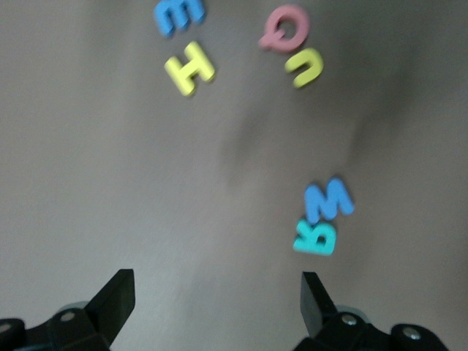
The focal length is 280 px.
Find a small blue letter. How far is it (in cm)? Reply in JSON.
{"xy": [317, 202], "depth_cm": 23.7}
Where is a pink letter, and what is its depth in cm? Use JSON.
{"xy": [273, 39], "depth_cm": 22.0}
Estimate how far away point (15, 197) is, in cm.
26.7
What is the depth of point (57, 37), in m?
0.24
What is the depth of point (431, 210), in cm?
23.5
